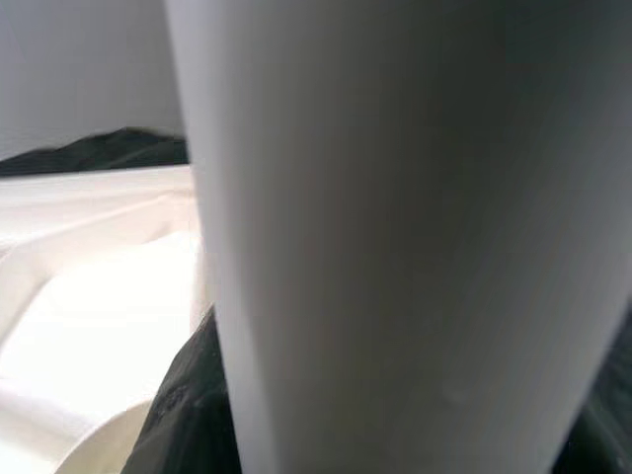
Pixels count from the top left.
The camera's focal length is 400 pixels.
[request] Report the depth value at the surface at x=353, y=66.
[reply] 0.046 metres
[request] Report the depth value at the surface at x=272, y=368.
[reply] 0.061 metres
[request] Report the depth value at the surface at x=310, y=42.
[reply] 0.047 metres
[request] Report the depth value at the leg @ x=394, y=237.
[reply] 0.050 metres
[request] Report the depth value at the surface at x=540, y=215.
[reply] 0.050 metres
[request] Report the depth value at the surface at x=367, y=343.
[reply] 0.055 metres
